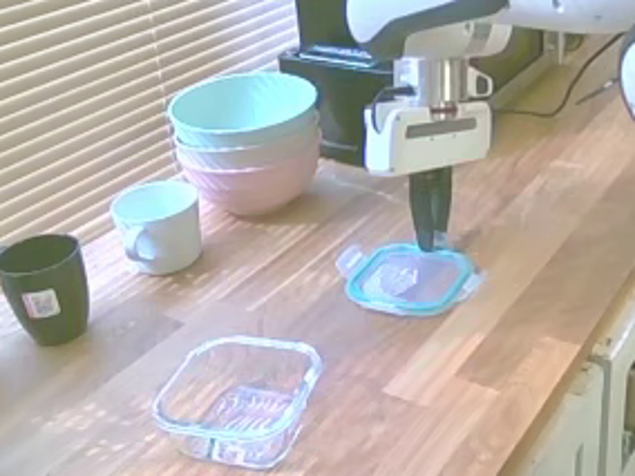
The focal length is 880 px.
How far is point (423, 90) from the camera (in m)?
0.972
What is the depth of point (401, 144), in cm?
95.8
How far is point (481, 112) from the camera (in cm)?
106.3
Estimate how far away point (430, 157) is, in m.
0.998
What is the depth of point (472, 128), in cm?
105.5
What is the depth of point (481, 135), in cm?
107.0
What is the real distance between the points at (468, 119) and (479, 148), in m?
0.042
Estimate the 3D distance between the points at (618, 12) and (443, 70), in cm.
33.1
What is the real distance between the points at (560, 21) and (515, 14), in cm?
3.7
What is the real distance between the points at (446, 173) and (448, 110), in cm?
8.1
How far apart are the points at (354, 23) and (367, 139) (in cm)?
14.1
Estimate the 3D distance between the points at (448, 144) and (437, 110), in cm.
5.1
